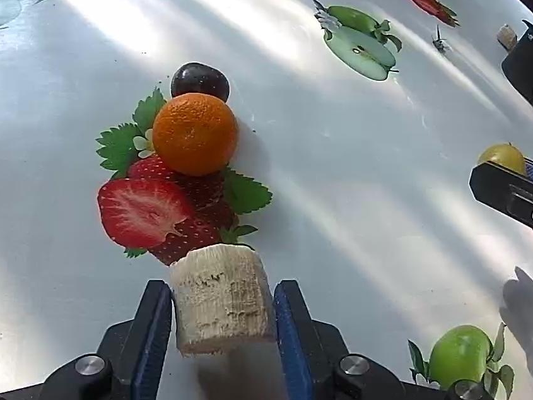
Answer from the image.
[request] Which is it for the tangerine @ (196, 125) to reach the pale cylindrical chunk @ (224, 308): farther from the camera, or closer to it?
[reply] closer
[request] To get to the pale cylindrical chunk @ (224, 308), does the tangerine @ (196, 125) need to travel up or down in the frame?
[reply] down
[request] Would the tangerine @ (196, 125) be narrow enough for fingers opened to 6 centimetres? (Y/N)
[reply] Y
